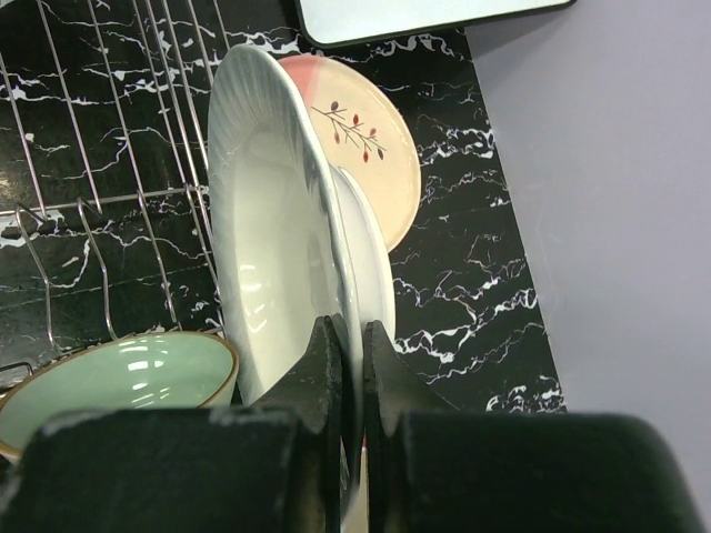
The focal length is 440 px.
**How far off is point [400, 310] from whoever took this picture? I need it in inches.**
Around 17.9in.

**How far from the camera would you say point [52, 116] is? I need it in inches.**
Around 12.2in.

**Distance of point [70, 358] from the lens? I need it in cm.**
Around 25.3cm.

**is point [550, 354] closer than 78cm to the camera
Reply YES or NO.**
YES.

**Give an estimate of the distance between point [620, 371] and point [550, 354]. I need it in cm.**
Around 8.7cm.

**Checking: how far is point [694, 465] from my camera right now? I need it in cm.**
Around 47.5cm.

